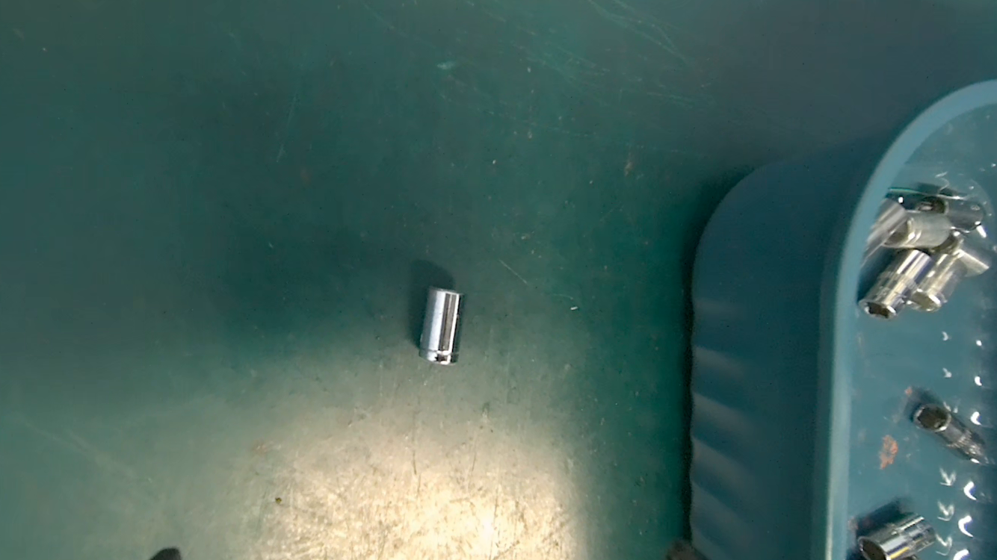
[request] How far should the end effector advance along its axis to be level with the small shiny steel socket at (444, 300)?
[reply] Roughly 2.6 in.
